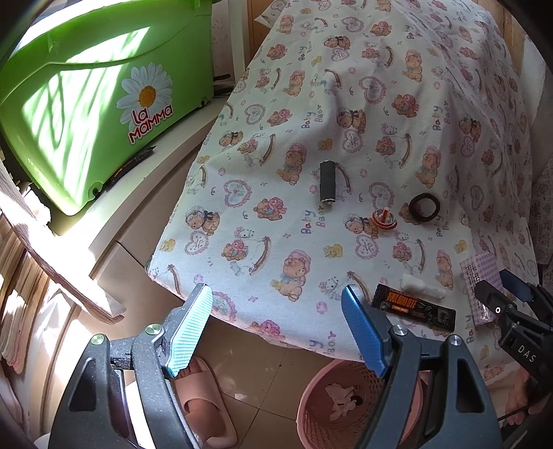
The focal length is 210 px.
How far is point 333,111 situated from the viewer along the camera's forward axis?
213 mm

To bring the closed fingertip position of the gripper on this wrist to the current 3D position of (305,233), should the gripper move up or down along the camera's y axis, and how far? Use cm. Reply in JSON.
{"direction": "up", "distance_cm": 3.2}

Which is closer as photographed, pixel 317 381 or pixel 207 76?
pixel 317 381

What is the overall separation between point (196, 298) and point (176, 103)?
1.179 feet

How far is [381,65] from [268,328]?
314mm

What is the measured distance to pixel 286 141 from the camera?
0.225m

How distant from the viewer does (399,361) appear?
52 mm

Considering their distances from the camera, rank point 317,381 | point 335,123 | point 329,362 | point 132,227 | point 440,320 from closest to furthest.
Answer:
point 440,320 → point 335,123 → point 132,227 → point 317,381 → point 329,362

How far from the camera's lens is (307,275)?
18.1 cm

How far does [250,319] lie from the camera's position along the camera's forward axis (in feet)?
0.522

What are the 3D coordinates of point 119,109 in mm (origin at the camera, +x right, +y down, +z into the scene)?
(-213, -166, 196)

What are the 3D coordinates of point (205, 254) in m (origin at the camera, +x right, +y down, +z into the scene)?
(-0.066, 0.023, 0.194)

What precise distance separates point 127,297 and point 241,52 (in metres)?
0.510

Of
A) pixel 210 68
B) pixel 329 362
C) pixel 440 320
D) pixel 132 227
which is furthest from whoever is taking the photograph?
pixel 329 362

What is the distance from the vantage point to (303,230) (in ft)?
0.690

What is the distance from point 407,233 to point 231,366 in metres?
0.524

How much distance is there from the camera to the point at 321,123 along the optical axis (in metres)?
0.216

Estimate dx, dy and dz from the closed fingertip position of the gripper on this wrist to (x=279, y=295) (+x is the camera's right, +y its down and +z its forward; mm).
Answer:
(4, 19, 40)

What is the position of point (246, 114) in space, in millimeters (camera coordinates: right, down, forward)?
(-41, -165, 268)

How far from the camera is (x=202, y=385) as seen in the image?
392 mm

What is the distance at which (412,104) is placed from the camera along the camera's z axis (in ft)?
0.579

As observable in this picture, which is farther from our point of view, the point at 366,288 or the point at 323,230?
the point at 323,230

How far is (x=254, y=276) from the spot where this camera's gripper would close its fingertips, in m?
0.053

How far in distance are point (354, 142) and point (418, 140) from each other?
3.13 inches

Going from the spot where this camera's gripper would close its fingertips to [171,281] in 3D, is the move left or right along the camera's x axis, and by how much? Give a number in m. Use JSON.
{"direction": "left", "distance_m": 0.097}

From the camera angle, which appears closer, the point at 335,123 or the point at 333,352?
the point at 333,352

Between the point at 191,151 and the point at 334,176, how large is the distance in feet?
0.778
